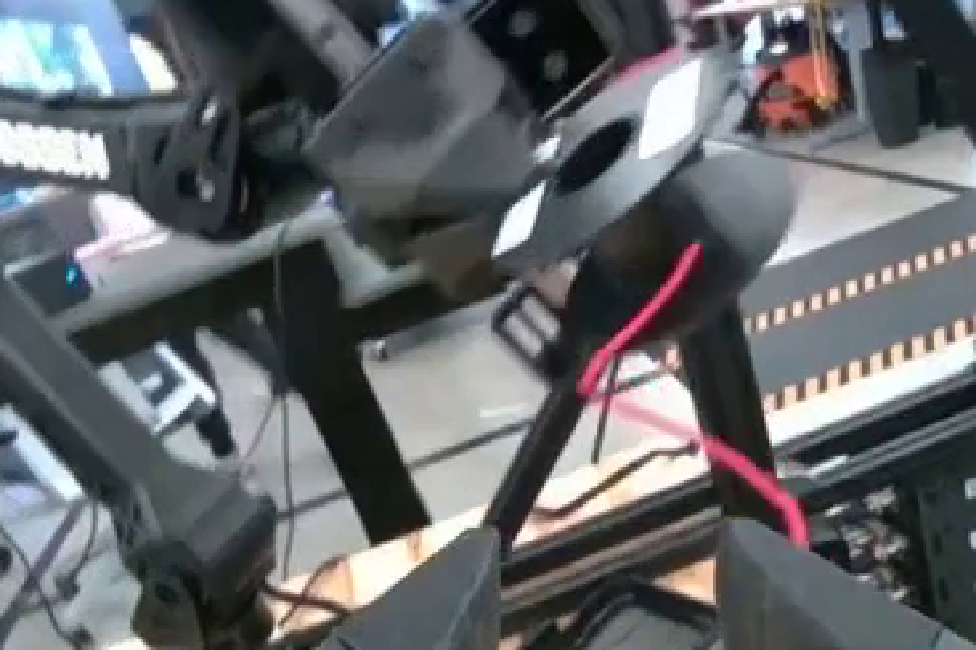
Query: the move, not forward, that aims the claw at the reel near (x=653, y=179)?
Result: 0.5 inches right, 1.6 inches up.
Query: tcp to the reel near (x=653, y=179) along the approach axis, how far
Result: Roughly 3.2 inches.
